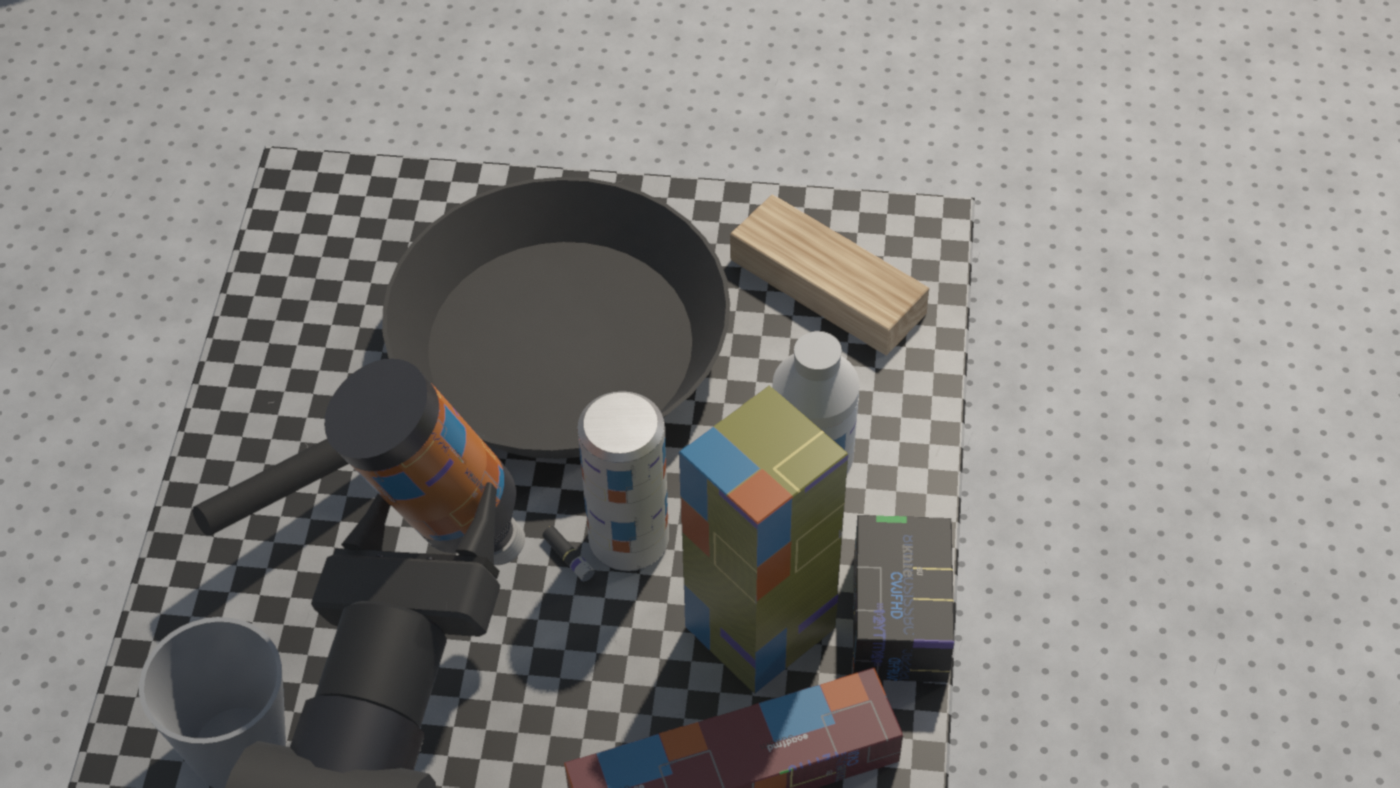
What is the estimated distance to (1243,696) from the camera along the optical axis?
2.080 m

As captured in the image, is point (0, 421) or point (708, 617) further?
point (0, 421)

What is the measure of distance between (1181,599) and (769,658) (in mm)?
913

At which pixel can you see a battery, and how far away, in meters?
(568,553), 1.414 meters

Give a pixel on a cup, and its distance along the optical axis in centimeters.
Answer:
(215, 693), 134.2 centimeters

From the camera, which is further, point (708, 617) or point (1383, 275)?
point (1383, 275)

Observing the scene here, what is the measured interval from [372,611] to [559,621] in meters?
0.213

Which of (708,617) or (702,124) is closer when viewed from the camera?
(708,617)

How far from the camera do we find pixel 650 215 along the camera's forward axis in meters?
1.552

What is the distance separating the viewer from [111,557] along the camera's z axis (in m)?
2.190

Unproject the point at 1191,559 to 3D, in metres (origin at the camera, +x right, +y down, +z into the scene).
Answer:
(0.493, 0.166, 2.171)

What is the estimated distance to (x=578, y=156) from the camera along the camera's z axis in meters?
2.504

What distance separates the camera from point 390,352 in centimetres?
147.0

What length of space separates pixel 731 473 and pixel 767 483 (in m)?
0.021

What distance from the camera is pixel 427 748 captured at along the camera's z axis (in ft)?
4.409

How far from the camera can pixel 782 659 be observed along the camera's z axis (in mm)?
1358

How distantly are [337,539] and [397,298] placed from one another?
0.180 m

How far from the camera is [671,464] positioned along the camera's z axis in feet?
4.814

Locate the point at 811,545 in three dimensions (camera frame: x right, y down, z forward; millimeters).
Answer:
(66, 89, 1276)
